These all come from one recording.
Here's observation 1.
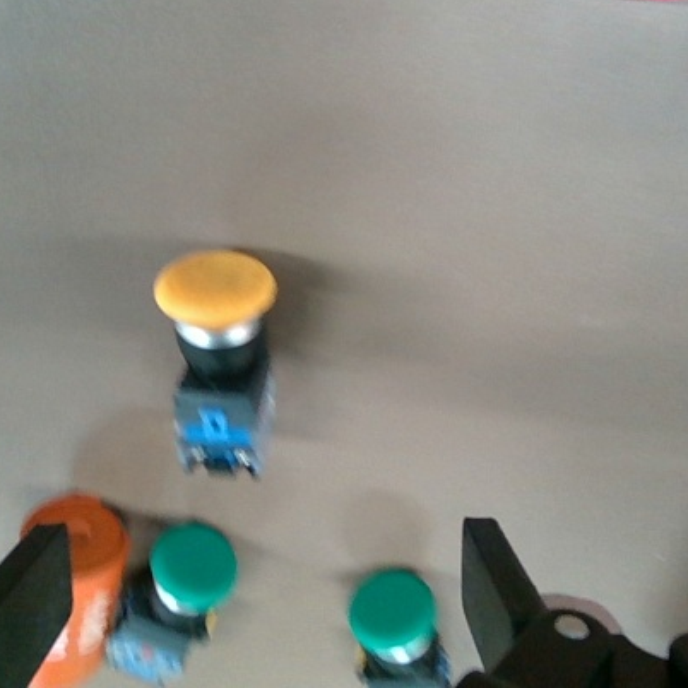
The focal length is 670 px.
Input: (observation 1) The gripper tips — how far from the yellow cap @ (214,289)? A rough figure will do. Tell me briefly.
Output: 83 mm in a straight line.
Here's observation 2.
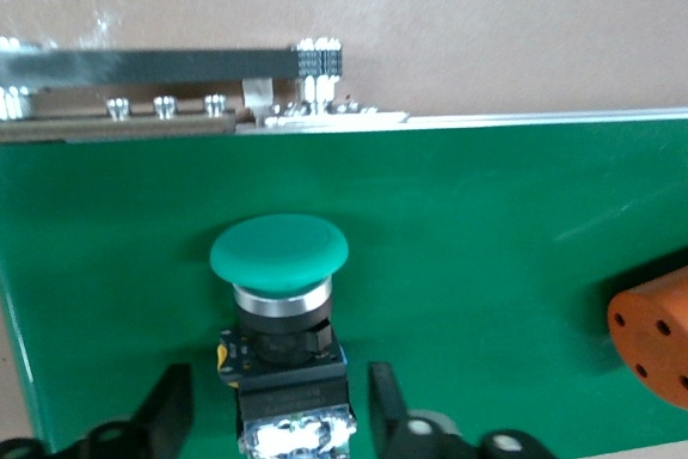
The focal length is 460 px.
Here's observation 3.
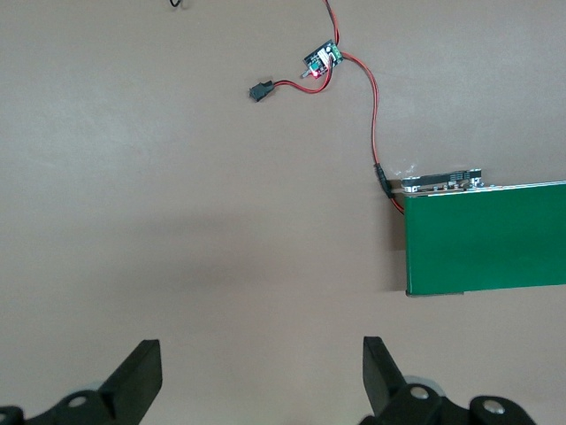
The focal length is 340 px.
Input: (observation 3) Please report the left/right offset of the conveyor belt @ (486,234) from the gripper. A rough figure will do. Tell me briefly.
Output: Something like 296 mm to the right.
